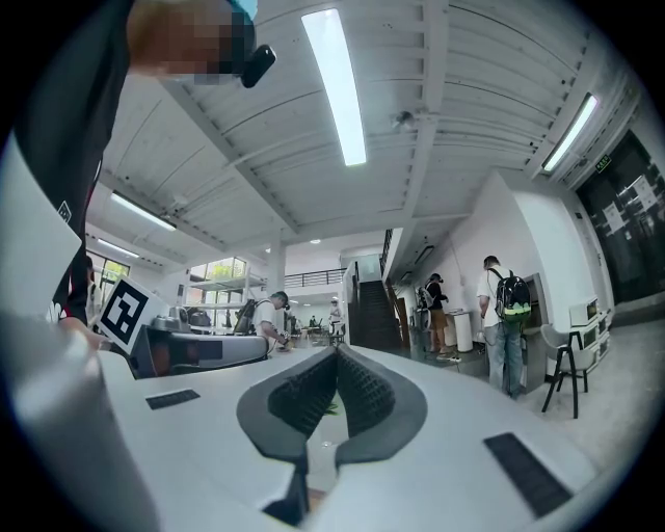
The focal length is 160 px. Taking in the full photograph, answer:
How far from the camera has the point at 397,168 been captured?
1839 mm

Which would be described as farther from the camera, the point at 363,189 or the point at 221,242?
the point at 221,242

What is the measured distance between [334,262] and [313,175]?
4.28 metres

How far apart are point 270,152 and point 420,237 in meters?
3.61

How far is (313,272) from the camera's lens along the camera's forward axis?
5.89 m

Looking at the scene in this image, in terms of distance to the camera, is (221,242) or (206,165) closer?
(206,165)

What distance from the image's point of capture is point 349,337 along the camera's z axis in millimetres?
4093

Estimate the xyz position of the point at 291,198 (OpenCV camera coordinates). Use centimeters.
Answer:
(-69.7, -111.3, 230.9)

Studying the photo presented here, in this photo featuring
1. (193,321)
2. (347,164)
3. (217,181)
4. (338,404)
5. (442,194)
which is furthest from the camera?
(193,321)

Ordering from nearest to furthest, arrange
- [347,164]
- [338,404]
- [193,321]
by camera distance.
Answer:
1. [338,404]
2. [347,164]
3. [193,321]

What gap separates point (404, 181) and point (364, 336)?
14.172 ft

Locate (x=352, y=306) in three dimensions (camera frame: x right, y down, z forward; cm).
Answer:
(56.3, 120.4, 508.4)

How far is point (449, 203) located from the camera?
93.75 inches

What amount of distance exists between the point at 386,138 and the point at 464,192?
1787 mm

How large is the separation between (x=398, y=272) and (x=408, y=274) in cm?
42.5

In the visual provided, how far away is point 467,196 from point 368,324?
4.58 m

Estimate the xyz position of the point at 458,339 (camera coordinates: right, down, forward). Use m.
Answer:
(2.344, 1.330, 2.403)

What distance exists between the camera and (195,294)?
566.0 centimetres

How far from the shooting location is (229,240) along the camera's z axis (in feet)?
10.68

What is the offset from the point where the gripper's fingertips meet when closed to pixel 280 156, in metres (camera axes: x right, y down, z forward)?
(-0.662, -1.416, 1.491)

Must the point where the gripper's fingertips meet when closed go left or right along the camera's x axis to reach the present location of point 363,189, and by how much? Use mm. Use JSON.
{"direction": "right", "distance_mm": 423}

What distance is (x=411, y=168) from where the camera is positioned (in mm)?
1809

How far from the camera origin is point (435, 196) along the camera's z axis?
2.29m

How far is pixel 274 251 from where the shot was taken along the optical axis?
3.00 meters

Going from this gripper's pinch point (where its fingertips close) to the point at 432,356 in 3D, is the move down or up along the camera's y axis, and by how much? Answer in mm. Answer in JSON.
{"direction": "down", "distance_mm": 1589}

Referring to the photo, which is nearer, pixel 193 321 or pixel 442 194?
pixel 442 194

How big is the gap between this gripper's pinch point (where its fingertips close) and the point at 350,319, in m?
4.61
